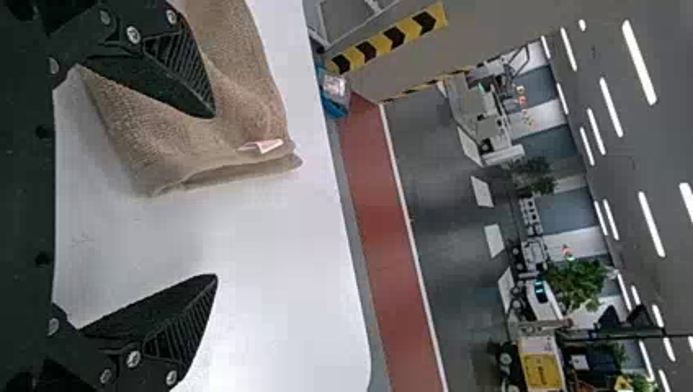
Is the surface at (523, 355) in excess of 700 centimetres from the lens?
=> no
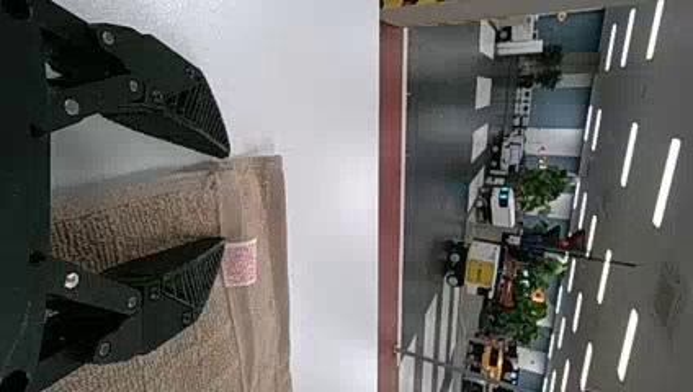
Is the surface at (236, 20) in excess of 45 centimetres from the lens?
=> no
